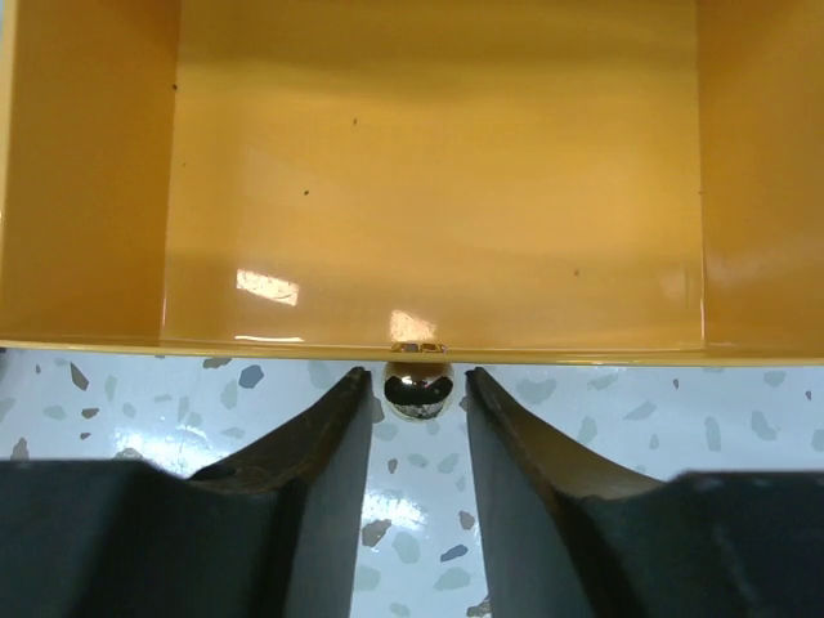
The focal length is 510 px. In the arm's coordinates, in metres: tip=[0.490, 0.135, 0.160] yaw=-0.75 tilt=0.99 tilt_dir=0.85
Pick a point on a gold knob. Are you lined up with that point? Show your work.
Gold knob: at (419, 388)
Spot straight below the gripper: (417, 377)
Offset right in the image ≈ 0.001 m
Offset up in the image ≈ -0.003 m
Image right, in the arm's axes = (cos(yaw), sin(yaw)) = (cos(-0.75), sin(-0.75)) = (0.732, -0.682)
Image up, in the arm's axes = (-sin(yaw), cos(yaw)) = (0.682, 0.732)
Move = offset right × image right + offset up × image up = 0.001 × (0.732, -0.682) + (-0.003) × (0.682, 0.732) = (-0.001, -0.003) m
Target = tip + move = (0.490, 0.135) + (-0.001, -0.003) = (0.489, 0.132) m
Distance to move = √((-0.001)² + (-0.003)²) = 0.003 m
Lined up (within 0.02 m)? 0.003 < 0.02, so yes
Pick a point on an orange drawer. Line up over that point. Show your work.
Orange drawer: at (438, 193)
Spot straight below the gripper: (417, 377)
Offset right in the image ≈ 0.006 m
Offset up in the image ≈ 0.076 m
Image right, in the arm's axes = (cos(yaw), sin(yaw)) = (cos(-0.75), sin(-0.75)) = (0.732, -0.682)
Image up, in the arm's axes = (-sin(yaw), cos(yaw)) = (0.682, 0.732)
Move = offset right × image right + offset up × image up = 0.006 × (0.732, -0.682) + 0.076 × (0.682, 0.732) = (0.056, 0.052) m
Target = tip + move = (0.490, 0.135) + (0.056, 0.052) = (0.546, 0.187) m
Distance to move = √(0.056² + 0.052²) = 0.076 m
Lined up to begin with (within 0.02 m)? 0.076 ≥ 0.02, so no
